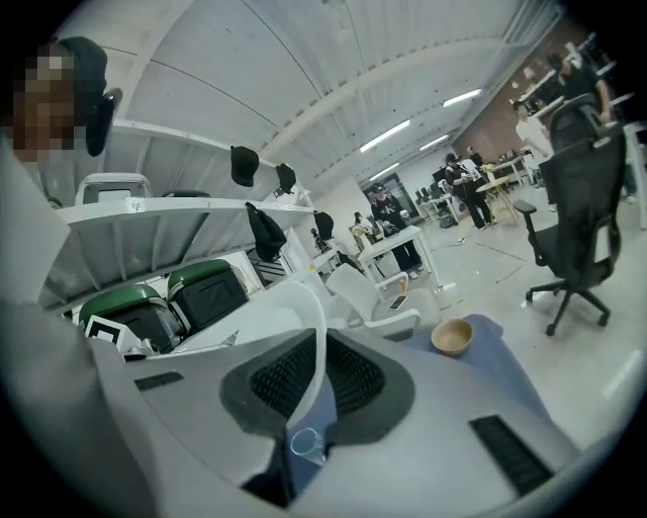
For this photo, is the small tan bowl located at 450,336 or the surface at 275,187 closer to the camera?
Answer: The small tan bowl located at 450,336 sits closer.
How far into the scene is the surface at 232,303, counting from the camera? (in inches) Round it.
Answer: Maybe 21 inches.
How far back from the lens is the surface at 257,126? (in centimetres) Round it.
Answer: The surface at 257,126 sits about 159 centimetres away.
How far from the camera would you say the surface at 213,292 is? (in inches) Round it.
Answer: I'd say 20 inches.
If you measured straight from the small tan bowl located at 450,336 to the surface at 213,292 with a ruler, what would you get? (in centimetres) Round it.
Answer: Best guess: 80 centimetres.
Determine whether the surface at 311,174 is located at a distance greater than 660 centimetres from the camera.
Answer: no
